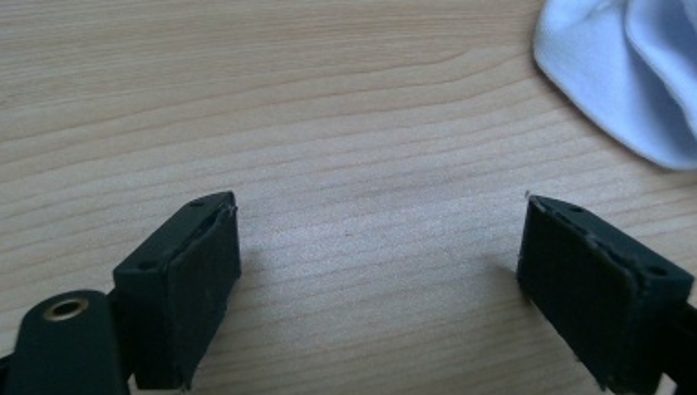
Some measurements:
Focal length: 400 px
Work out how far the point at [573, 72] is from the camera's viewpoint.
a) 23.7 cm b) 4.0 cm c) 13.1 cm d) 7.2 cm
c
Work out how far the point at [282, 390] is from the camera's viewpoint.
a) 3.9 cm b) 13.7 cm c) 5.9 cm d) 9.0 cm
d
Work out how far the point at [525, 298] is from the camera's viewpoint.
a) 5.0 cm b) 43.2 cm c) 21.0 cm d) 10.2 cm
d
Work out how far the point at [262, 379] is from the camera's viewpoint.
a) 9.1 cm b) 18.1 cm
a
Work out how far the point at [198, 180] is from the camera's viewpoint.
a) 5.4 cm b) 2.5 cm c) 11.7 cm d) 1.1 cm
c
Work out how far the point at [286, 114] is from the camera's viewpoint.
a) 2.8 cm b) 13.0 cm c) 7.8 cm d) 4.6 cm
b
